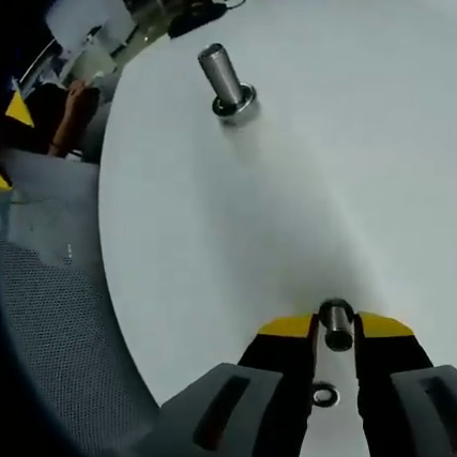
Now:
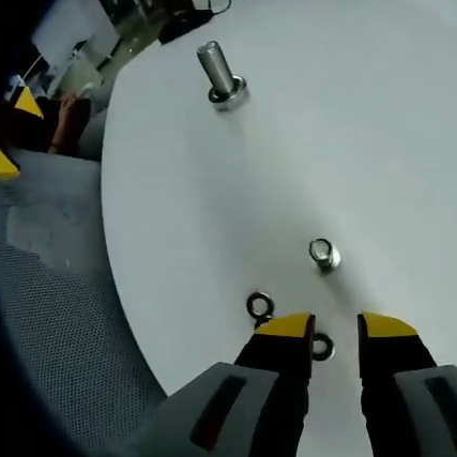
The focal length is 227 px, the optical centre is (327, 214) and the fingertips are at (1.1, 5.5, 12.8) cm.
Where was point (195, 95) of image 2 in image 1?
[200, 103]
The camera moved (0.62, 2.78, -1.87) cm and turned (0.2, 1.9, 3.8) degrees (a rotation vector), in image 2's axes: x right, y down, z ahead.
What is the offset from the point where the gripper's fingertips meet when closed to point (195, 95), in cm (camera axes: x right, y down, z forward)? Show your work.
In image 1: (200, 103)
Lens distortion: too large to triangulate
Depth: about 18.7 cm
Right of the camera: about -14.1 cm
Down from the camera: about -12.6 cm
Offset = (right, down, depth) - fingertips = (-14.1, -12.6, 18.7) - (1.1, 5.5, 12.8) = (-15.2, -18.1, 5.9) cm
If I closed now, would that point be between the fingertips? no
